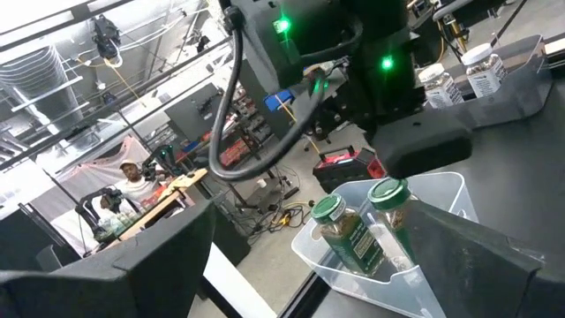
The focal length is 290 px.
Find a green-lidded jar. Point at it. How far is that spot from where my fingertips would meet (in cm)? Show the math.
Where the fingertips would meet: at (311, 211), depth ~ 11.0 cm
Green-lidded jar: at (344, 230), depth ~ 34.1 cm
Ahead = object depth - fingertip depth = 34.1 - 11.0 = 23.1 cm
Right of the fingertips ~ 6.1 cm
Down from the fingertips ~ 6.3 cm
Straight-line distance = sqrt(ahead**2 + right**2 + down**2) = sqrt(23.1**2 + 6.1**2 + 6.3**2) = 24.7 cm
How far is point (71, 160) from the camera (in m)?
3.763
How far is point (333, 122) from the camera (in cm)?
24.7
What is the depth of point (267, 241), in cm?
271.1
